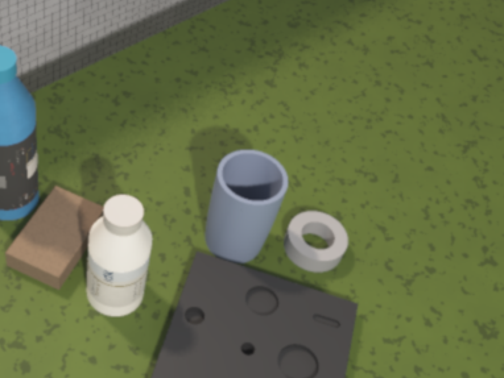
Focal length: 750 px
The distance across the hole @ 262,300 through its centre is 3 centimetres.
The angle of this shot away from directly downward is 41°.
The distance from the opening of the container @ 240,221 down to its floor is 9 centimetres.
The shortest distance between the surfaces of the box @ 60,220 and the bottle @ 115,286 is 2 centimetres.
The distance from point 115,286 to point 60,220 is 10 centimetres.
